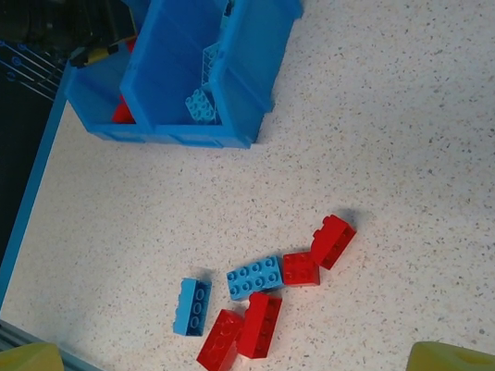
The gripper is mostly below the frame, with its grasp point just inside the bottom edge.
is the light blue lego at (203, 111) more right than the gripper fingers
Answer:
Nope.
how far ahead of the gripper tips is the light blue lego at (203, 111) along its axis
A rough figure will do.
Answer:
45 cm.
